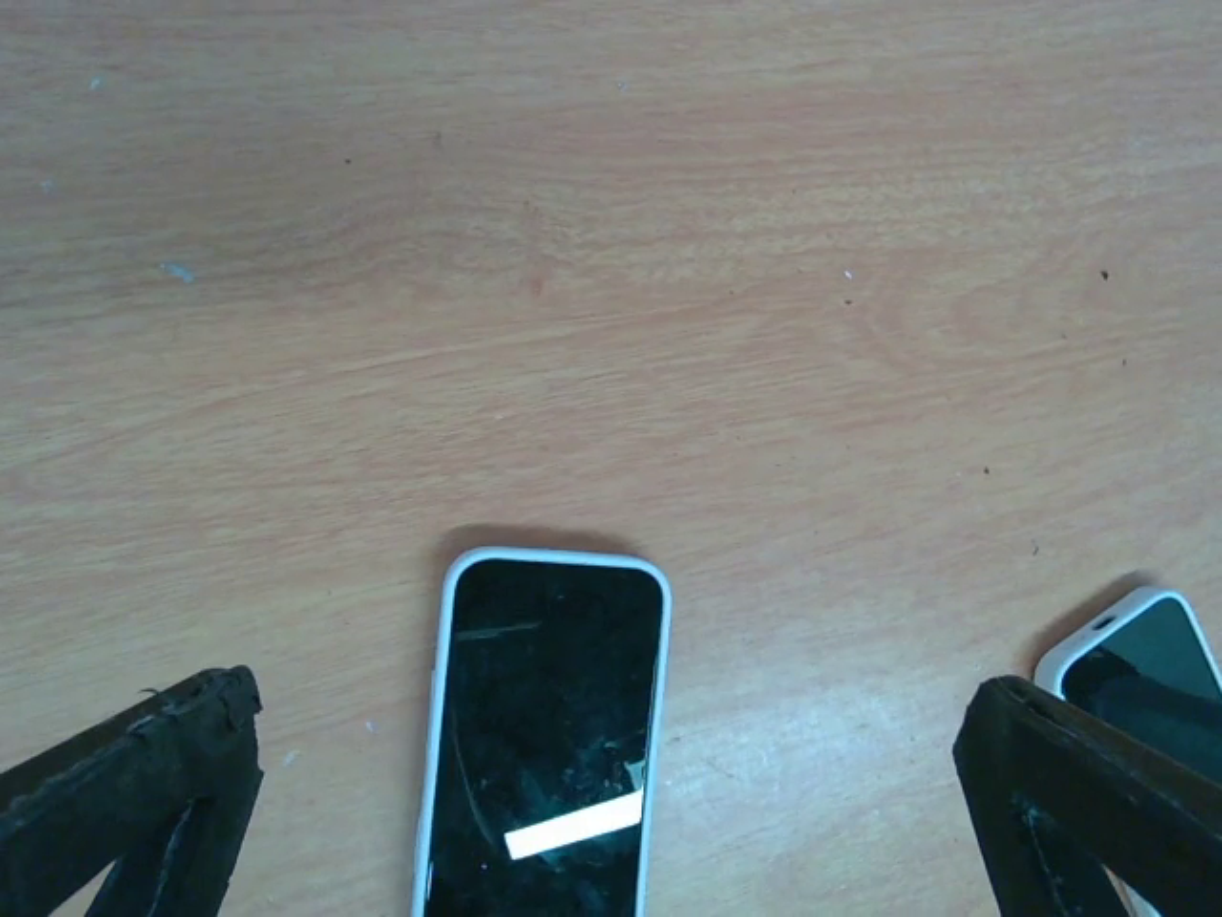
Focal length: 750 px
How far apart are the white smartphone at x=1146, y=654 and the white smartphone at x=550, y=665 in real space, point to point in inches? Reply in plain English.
Straight-line distance, the white smartphone at x=1146, y=654 to the white smartphone at x=550, y=665: 9.5 inches.

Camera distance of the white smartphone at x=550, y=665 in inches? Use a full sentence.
From where the picture was taken, the white smartphone at x=550, y=665 is about 9.5 inches away.

